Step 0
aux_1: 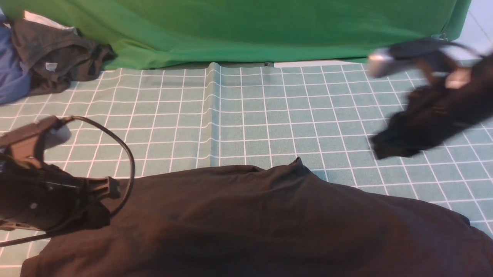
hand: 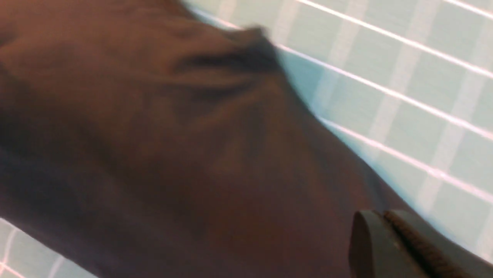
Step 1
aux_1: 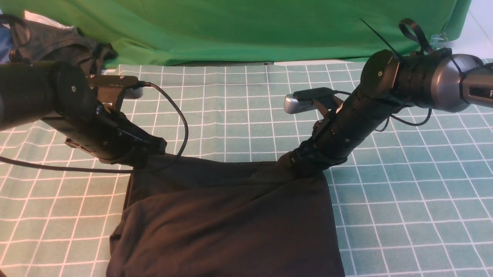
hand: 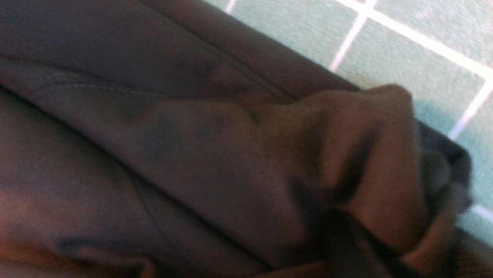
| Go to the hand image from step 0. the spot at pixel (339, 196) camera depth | 264 millimetres |
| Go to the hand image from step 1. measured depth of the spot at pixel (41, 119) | 176 millimetres |
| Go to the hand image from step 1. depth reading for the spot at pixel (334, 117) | 130 millimetres |
